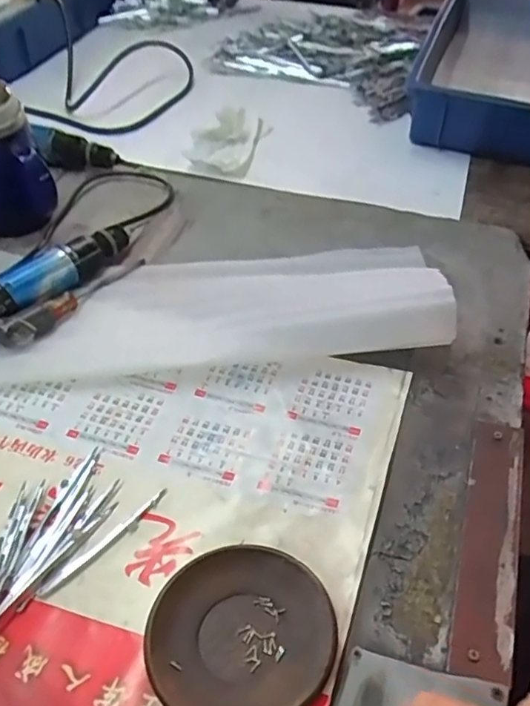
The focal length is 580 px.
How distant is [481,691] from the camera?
12.40 inches

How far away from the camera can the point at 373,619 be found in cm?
35.6

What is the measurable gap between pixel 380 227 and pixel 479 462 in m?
0.329

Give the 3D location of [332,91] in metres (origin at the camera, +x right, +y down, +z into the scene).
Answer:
(0.104, -0.389, 0.942)

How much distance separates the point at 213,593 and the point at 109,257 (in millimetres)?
384

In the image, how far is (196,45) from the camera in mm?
1088

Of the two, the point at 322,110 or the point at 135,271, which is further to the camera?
the point at 322,110

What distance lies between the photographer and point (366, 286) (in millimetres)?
543

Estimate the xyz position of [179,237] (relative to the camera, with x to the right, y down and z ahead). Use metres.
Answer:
(-0.094, -0.124, 0.672)

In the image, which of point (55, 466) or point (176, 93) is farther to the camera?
point (176, 93)

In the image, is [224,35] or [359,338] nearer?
[359,338]

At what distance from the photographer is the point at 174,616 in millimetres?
350

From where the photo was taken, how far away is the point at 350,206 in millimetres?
699

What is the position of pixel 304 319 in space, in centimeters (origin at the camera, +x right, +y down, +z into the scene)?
(3.5, -2.7, 52.1)

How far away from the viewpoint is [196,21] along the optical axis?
46.29 inches

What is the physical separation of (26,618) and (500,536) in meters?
0.325

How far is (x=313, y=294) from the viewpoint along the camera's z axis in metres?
0.546

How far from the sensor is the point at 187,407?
0.489 m

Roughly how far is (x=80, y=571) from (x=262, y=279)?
31.9 cm

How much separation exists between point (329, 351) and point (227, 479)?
0.505ft

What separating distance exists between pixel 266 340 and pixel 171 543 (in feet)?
0.669

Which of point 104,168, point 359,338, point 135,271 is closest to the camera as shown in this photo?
point 359,338

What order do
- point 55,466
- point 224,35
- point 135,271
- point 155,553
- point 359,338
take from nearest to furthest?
1. point 155,553
2. point 55,466
3. point 359,338
4. point 135,271
5. point 224,35
